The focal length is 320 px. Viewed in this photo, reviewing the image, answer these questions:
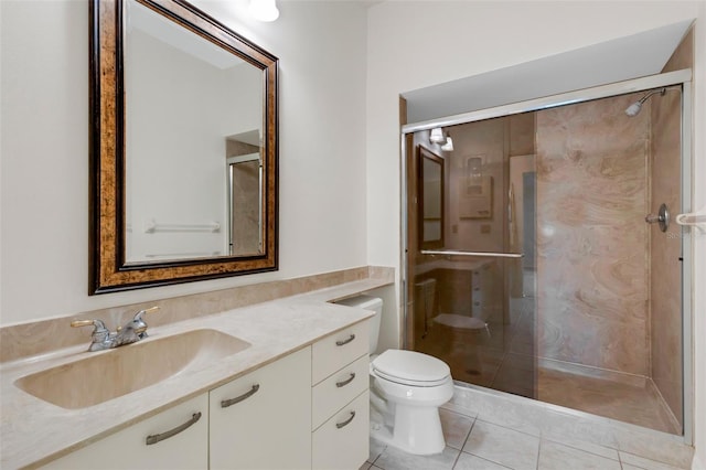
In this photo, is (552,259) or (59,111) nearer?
(59,111)

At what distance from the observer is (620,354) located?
8.19 ft

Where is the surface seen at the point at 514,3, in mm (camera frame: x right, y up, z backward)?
(998, 1427, -1961)

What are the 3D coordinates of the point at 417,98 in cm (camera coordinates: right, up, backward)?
(51, 107, -249)

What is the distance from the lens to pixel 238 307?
1566mm

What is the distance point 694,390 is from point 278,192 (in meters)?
2.31

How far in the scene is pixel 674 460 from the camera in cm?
159

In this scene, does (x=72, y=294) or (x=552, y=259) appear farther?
(x=552, y=259)

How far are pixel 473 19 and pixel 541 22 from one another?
411mm

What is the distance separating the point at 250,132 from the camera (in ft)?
5.35

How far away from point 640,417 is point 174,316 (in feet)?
8.45

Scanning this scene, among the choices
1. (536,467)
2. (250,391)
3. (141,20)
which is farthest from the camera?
(536,467)

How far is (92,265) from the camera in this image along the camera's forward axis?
1093mm

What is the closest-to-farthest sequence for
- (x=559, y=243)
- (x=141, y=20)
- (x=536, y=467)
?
(x=141, y=20), (x=536, y=467), (x=559, y=243)

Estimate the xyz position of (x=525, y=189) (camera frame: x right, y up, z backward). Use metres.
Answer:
(1.24, 0.33, -2.28)

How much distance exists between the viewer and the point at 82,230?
108 centimetres

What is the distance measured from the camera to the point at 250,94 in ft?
5.41

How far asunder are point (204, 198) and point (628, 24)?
2.33 metres

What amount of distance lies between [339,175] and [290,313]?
112 centimetres

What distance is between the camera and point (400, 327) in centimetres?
243

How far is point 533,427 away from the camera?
6.26 feet

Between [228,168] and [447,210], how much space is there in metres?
1.59

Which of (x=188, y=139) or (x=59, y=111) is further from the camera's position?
(x=188, y=139)
